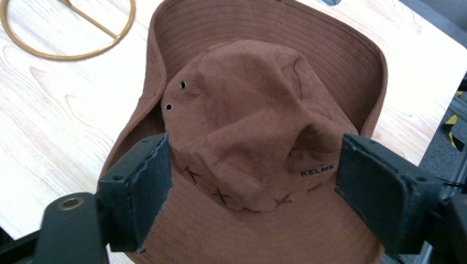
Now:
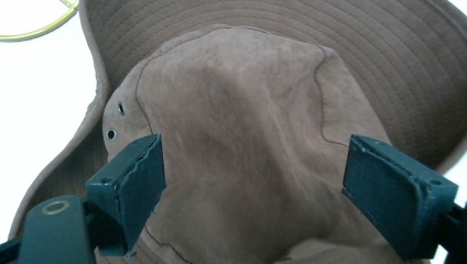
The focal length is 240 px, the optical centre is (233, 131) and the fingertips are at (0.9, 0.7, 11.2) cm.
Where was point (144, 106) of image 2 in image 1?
[202, 79]
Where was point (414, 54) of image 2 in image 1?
[347, 62]
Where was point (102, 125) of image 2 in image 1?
[161, 102]
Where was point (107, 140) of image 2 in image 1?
[165, 111]
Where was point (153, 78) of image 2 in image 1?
[208, 63]
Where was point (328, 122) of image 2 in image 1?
[305, 96]
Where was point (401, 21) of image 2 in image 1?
[336, 44]
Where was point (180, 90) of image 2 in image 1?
[226, 67]
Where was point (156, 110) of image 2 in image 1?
[209, 81]
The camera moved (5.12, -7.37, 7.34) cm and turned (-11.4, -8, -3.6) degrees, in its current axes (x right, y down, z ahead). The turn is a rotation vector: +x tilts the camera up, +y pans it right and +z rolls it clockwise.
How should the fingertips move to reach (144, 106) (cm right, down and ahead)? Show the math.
In image 1: (202, 79)
Lens distortion: small
Corrected for the turn = (202, 79) rotated by (11.4, 8, 3.6) degrees = (240, 26)
Shift in x = 240 - 144 = 96 px
Pixels from centre = 240 - 233 = 7 px
Depth = (focal length * move right - pixels from centre * move ahead) / shift = (240 * 5.12 - 7 * 7.34) / 96 = (1228.8 - 51.38) / 96 = 1177.42 / 96 = 12.3 cm
Right of the camera = (x - centre x) * depth / focal length = (144 - 233) * 12.3 / 240 = -4.6 cm
Down from the camera = (y - centre y) * depth / focal length = (106 - 131) * 12.3 / 240 = -1.3 cm
From the fingertips = (right, down, depth) - fingertips = (-4.6, -1.3, 12.3) - (0.9, 0.7, 11.2) = (-5.5, -2.0, 1.1) cm
If I closed now, would that point be between the fingertips? no
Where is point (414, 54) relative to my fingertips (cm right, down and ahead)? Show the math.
In image 1: (347, 62)
Lens distortion: small
Corrected for the turn = (347, 62) rotated by (11.4, 8, 3.6) degrees = (410, 7)
Shift in y = 7 - 54 = -47 px
Pixels from centre = 7 - 131 = -124 px
Depth = (focal length * move down - pixels from centre * move ahead) / shift = (240 * (-7.37) - (-124) * 7.34) / (-47) = (-1768.8 - (-910.16)) / (-47) = -858.64 / (-47) = 18.3 cm
Right of the camera ≈ 14.0 cm
Down from the camera ≈ -6.0 cm
From the fingertips = (right, down, depth) - fingertips = (14.0, -6.0, 18.3) - (0.9, 0.7, 11.2) = (13.1, -6.7, 7.1) cm
If I closed now, would that point be between the fingertips? no
